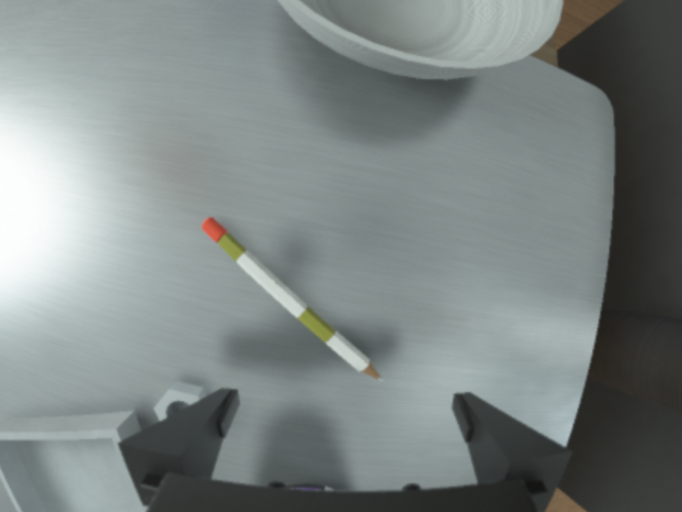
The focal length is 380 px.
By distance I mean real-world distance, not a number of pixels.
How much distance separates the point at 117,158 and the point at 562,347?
0.920 ft

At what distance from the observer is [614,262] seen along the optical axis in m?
0.527

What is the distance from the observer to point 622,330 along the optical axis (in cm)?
32.0

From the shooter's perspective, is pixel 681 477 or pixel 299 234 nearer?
pixel 299 234

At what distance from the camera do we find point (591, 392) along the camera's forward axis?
0.532 metres

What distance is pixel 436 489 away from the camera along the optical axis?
79mm

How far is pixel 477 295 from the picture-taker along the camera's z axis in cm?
19.9

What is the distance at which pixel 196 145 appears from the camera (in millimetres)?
181

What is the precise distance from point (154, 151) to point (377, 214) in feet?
0.398

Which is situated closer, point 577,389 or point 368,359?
point 368,359

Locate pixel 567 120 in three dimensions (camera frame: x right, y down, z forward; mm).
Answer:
(146, -87, 207)

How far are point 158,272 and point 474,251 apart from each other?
166mm

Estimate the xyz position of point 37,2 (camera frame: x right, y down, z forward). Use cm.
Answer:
(-21.3, -17.3, 16.4)

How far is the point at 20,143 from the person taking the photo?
167mm

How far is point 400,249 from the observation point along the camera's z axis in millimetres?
194

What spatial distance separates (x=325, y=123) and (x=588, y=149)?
17.2 centimetres
